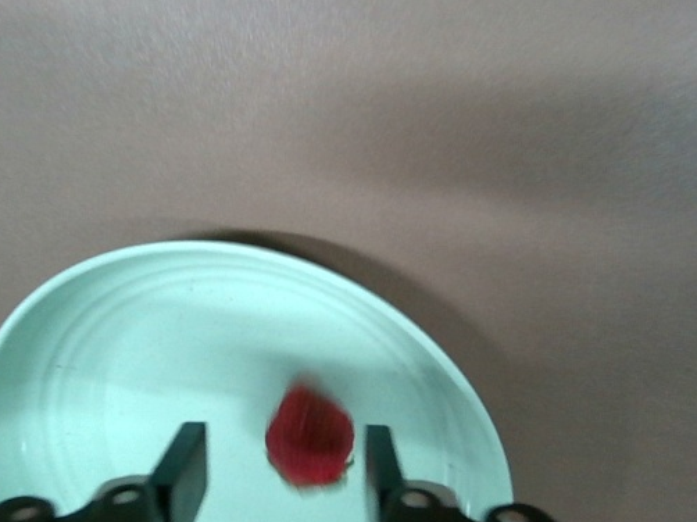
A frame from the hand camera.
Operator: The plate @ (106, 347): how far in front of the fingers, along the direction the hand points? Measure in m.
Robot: 0.041
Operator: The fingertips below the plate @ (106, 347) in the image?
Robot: yes
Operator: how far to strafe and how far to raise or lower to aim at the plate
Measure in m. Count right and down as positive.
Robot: -0.070, -0.029
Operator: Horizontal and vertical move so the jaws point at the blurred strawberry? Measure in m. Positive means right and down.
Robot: 0.008, -0.013
